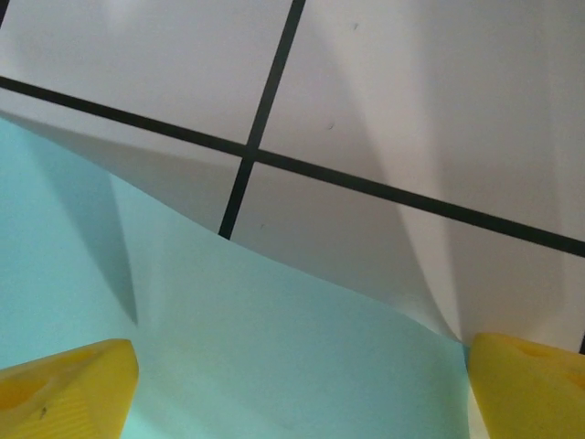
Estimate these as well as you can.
What is the depth value of the point at (515, 122)? Measure in inches. Leave out the unit.
Answer:
3.7
i need the depth for the point at (503, 251)
Measure in inches. Leave out the unit.
Answer:
3.7
From this vantage point, how far off is the point at (409, 134)? Measure in inches. Leave out the unit.
Answer:
3.9
What is the depth separation between the point at (502, 141) and the point at (35, 68), the farther of the two? Measure in inches. Leave out the unit.
Answer:
0.9
